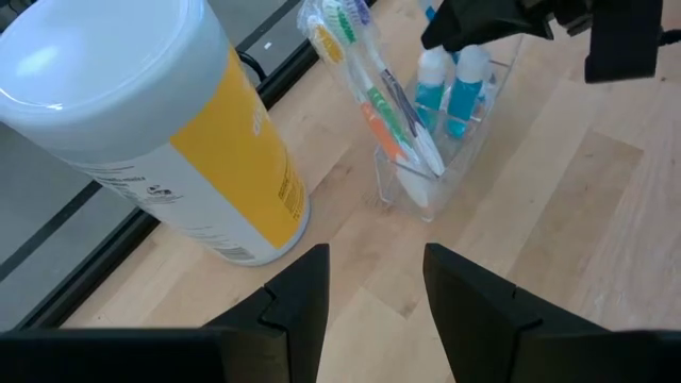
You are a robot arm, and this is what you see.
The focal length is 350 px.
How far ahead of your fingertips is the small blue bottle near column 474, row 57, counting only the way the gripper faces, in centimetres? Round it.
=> 19
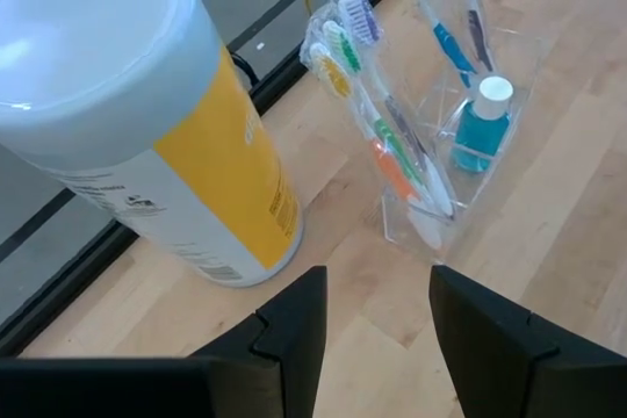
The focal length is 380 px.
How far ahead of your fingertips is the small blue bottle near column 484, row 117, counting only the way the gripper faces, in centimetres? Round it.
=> 18
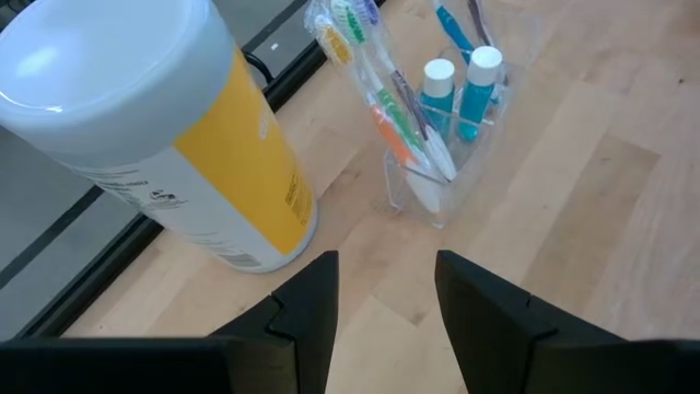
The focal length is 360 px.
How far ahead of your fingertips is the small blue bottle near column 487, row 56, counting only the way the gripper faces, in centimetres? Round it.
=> 19
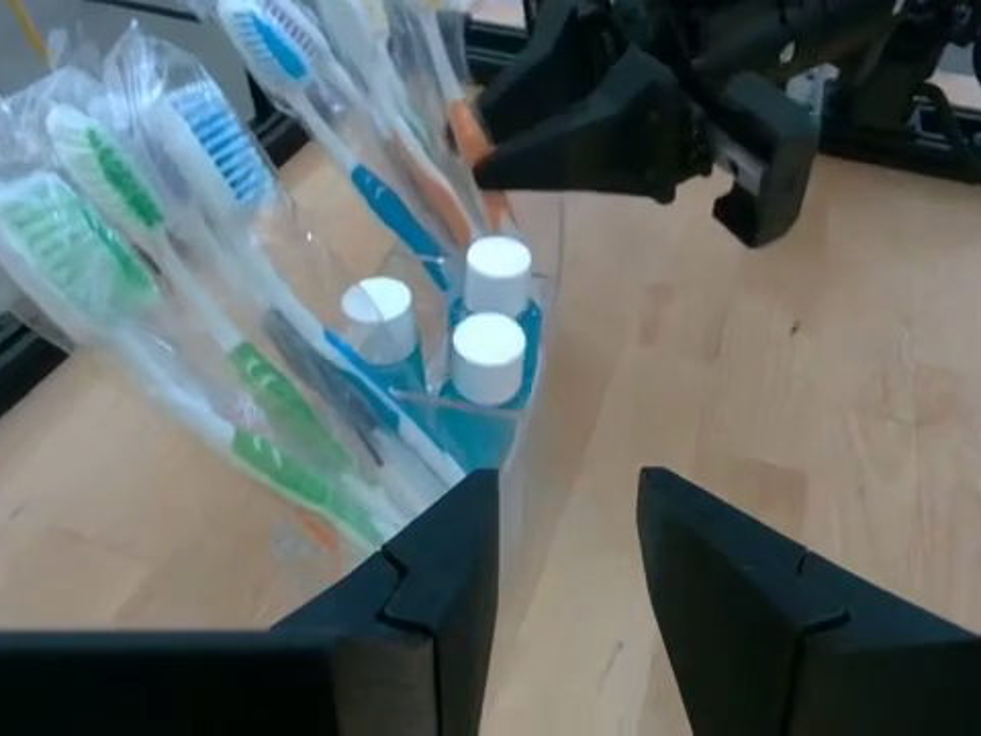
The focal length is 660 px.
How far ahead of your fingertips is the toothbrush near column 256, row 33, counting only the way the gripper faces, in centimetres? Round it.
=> 10
